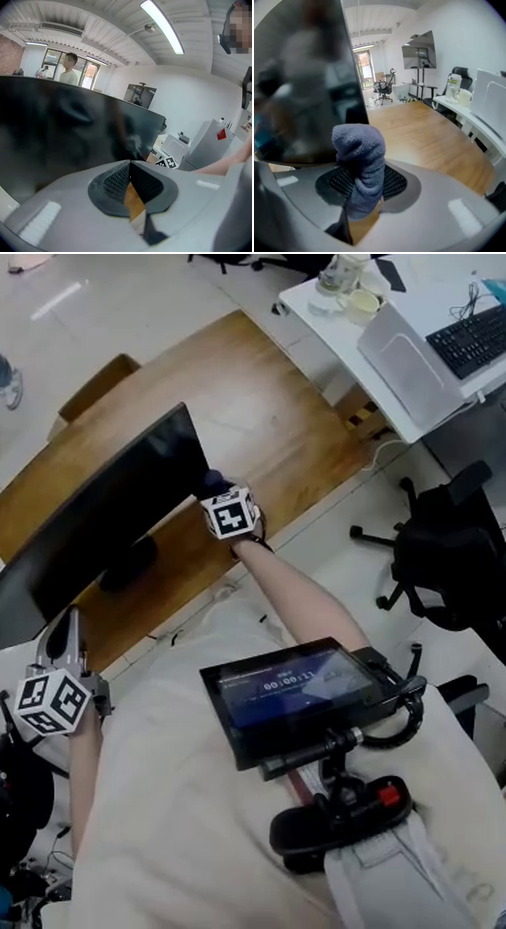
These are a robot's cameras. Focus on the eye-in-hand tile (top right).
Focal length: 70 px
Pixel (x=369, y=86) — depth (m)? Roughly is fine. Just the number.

5.0

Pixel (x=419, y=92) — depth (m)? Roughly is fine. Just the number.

2.3

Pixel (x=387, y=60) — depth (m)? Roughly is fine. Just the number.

3.5

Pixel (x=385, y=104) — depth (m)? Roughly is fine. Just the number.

2.4

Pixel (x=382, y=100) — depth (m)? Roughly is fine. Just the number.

2.6

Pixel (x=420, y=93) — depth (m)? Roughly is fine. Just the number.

2.3

